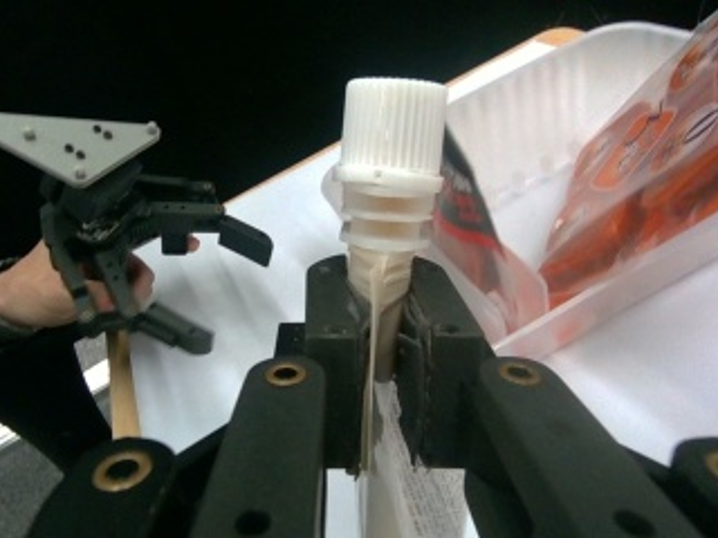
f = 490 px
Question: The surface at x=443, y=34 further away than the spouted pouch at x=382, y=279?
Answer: yes

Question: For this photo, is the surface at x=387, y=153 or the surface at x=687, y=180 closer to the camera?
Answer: surface at x=387, y=153

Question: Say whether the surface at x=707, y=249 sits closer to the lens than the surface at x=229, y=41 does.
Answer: yes

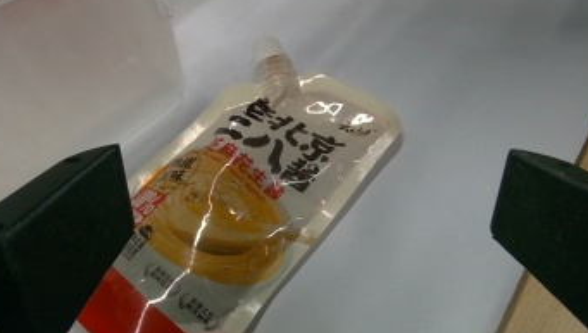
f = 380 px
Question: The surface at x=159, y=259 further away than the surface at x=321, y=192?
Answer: no

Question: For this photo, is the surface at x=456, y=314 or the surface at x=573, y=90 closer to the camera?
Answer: surface at x=456, y=314

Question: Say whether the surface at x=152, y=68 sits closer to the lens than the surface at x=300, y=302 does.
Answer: no

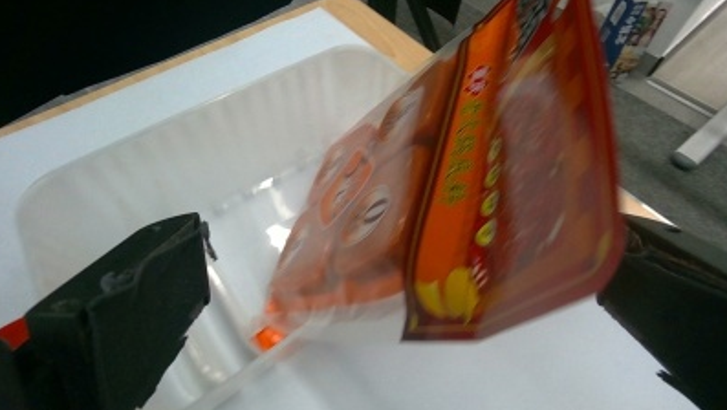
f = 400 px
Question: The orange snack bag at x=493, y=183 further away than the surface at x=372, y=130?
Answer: no

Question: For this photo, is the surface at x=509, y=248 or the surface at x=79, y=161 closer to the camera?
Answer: surface at x=509, y=248

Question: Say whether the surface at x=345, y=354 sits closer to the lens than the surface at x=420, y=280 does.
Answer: no

